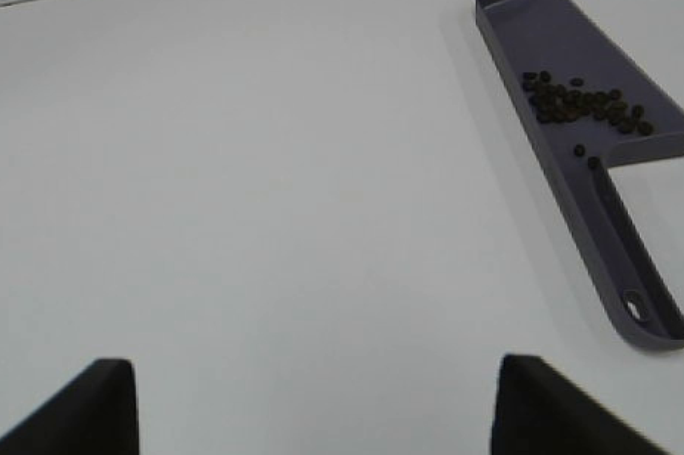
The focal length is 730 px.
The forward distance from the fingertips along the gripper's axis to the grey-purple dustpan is 314 mm.
